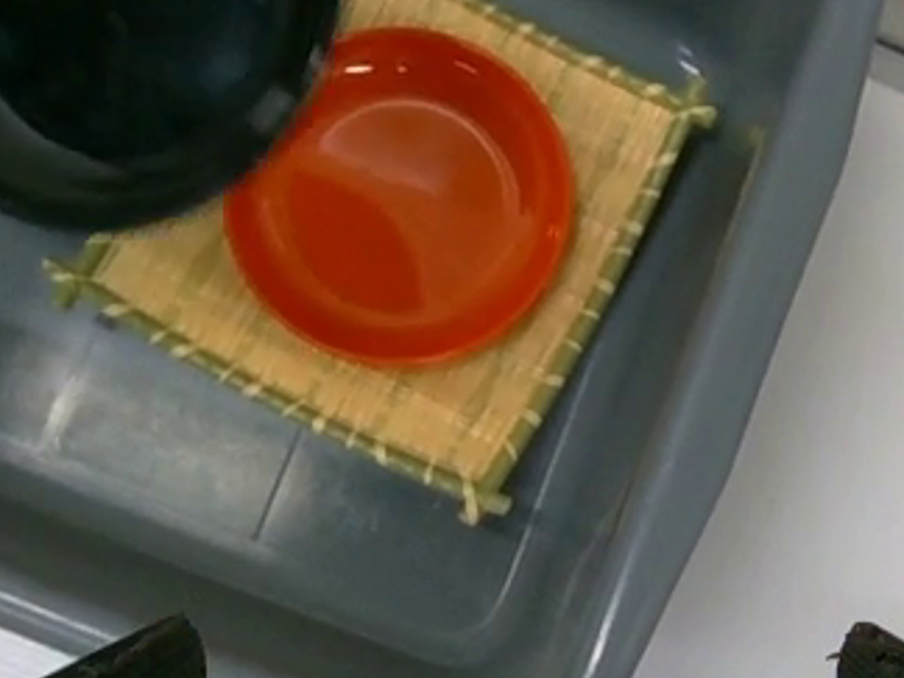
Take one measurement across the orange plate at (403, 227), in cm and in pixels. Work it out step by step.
Physical size ≈ 14.9 cm
Edge pixels: (316, 342), (511, 69)
Size in pixels = √((511 - 316)² + (342 - 69)²) = 335 px
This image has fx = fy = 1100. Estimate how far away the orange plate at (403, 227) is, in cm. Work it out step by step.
Depth = focal length × physical size / size in pixels = 1100 × 14.9 / 335 = 48.9 cm
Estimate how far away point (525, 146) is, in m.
0.488
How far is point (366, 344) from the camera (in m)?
0.480
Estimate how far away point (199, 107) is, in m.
0.321
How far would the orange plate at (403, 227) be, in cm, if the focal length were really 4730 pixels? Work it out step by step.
Depth = focal length × physical size / size in pixels = 4730 × 14.9 / 335 = 210.4 cm
